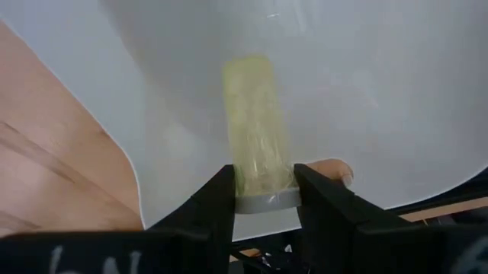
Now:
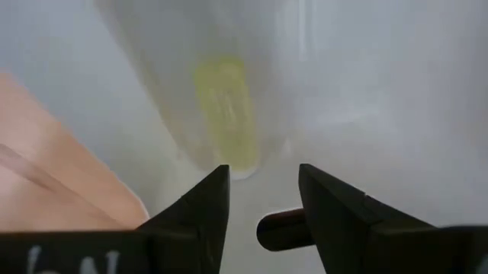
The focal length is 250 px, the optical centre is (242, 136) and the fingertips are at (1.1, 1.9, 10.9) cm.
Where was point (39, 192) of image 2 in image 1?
[64, 185]
